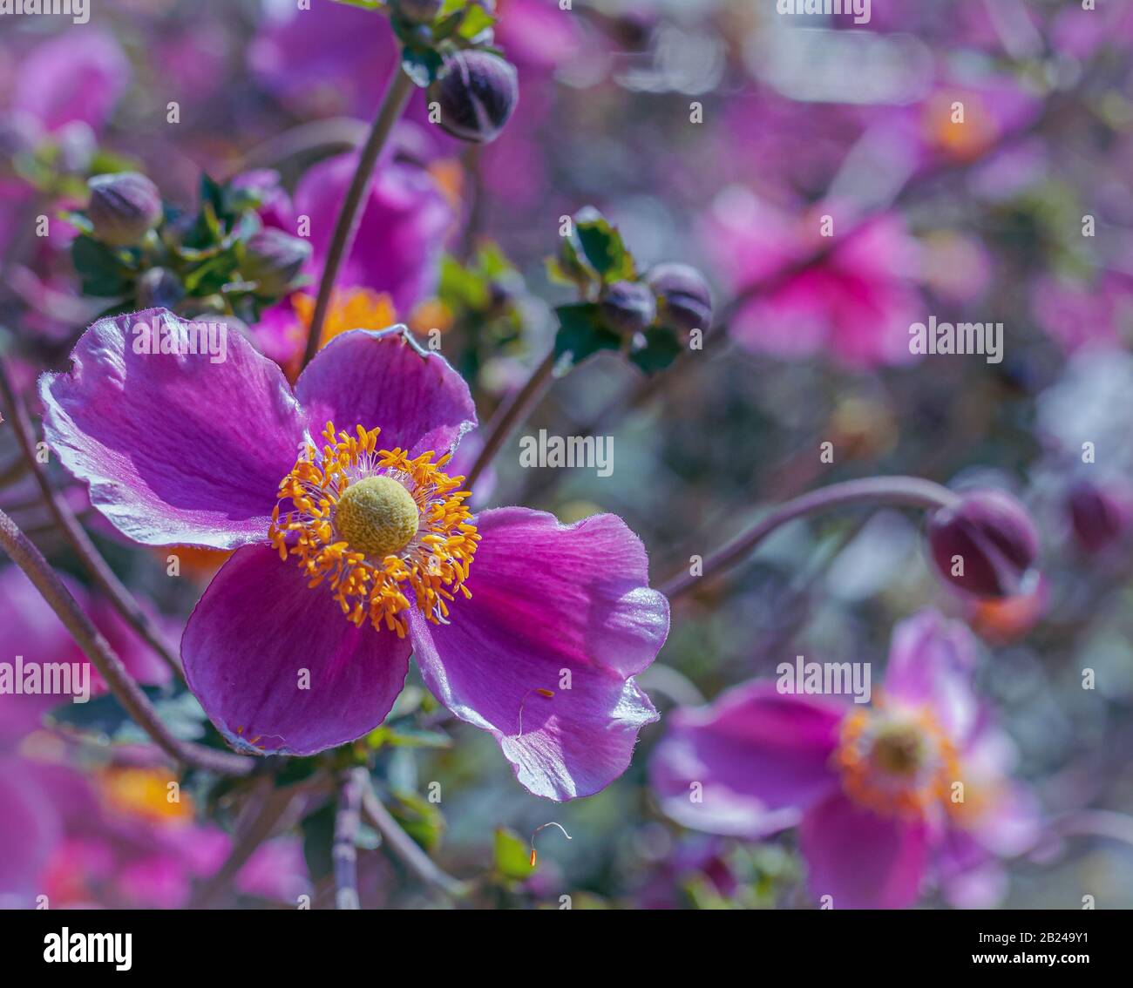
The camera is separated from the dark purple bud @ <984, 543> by twenty-one centimetres.
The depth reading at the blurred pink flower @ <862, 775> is twenty-six centimetres.
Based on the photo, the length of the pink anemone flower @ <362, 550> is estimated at seven centimetres.
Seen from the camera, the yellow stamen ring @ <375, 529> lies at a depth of eighteen centimetres.
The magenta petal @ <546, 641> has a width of three centimetres.
